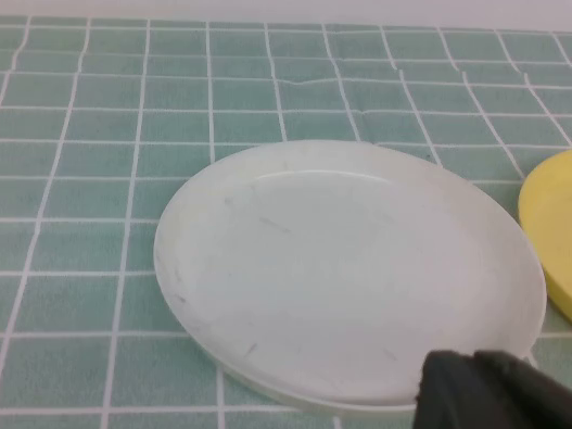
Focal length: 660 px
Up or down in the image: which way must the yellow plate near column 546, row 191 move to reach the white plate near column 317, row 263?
Down
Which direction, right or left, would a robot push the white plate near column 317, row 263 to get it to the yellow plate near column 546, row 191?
Right
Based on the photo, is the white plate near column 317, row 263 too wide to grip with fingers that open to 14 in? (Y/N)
N
